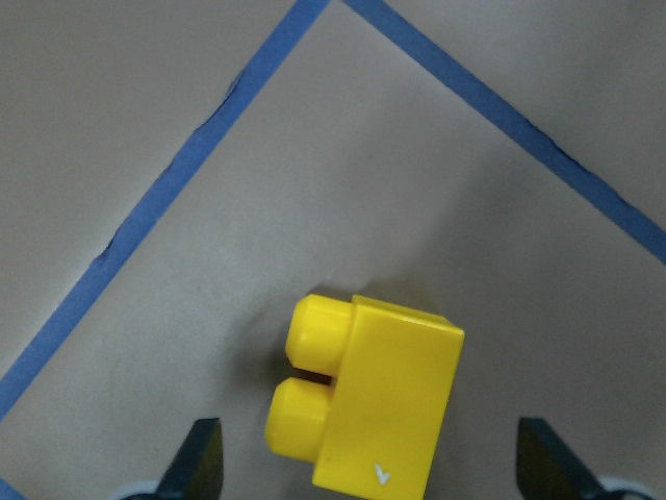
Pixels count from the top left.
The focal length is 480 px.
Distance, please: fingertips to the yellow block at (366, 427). 0.1 inches
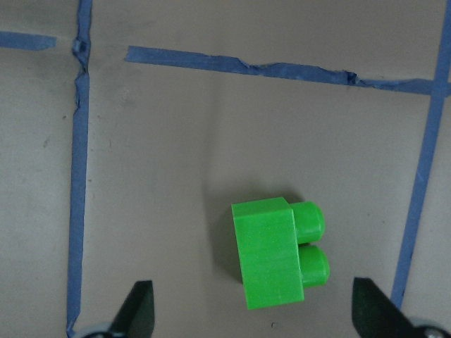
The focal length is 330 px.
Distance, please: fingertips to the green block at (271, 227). 1.9 inches
